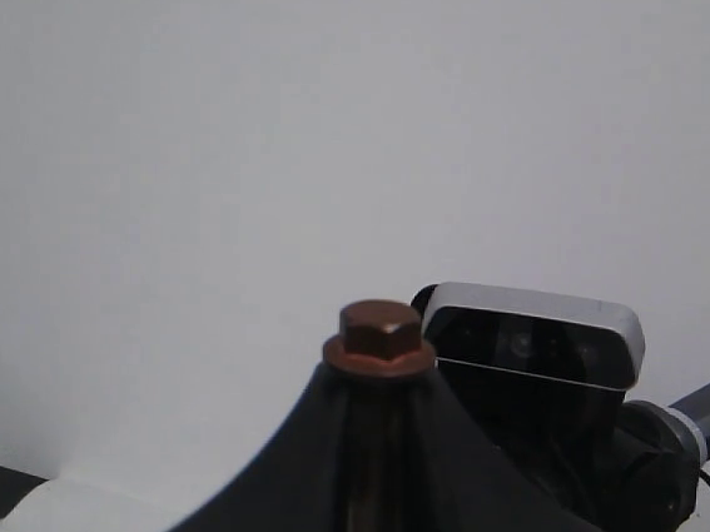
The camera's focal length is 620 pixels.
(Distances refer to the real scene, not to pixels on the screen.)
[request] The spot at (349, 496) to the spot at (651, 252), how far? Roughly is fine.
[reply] In the real scene, the spot at (349, 496) and the spot at (651, 252) are separated by 55 centimetres, point to point.
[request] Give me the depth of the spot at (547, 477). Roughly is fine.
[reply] The spot at (547, 477) lies at roughly 18 centimetres from the camera.
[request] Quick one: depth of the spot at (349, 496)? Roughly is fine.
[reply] The distance from the camera to the spot at (349, 496) is 11 centimetres.
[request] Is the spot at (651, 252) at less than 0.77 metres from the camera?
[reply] yes
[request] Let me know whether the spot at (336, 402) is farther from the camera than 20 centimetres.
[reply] no
